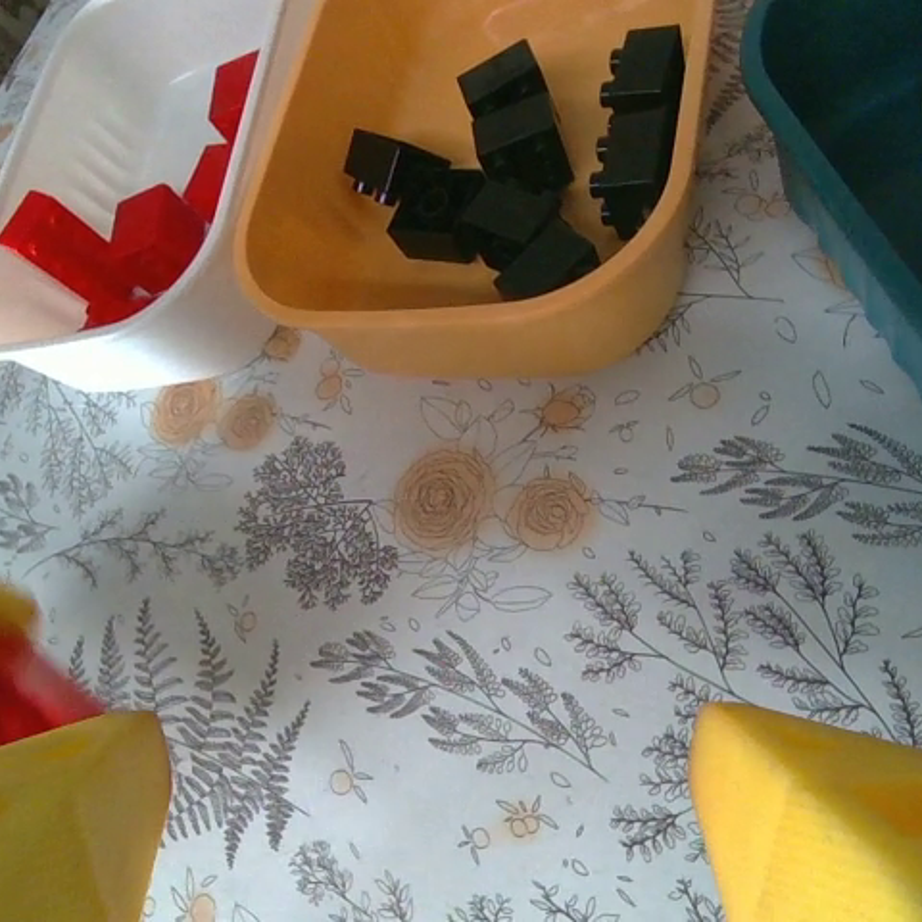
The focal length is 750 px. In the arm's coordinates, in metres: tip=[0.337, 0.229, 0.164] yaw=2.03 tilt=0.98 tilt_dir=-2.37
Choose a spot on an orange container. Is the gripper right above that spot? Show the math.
Orange container: pixel (319, 264)
Where the gripper would land: (645, 795)
Gap right in the image: about -0.097 m
Gap up in the image: about 0.206 m
Image right, in the arm's axes = (cos(yaw), sin(yaw)) = (cos(2.03), sin(2.03)) = (-0.443, 0.896)
Image up, in the arm's axes = (-sin(yaw), cos(yaw)) = (-0.896, -0.443)
Move = gap right * image right + gap up * image up = -0.097 * (-0.443, 0.896) + 0.206 * (-0.896, -0.443) = (-0.142, -0.178) m
Goal = tip + move = (0.337, 0.229) + (-0.142, -0.178) = (0.195, 0.051) m
Distance to move = sqrt((-0.142)^2 + (-0.178)^2) = 0.228 m
Lined up (within 0.02 m)? 0.228 >= 0.02, so no
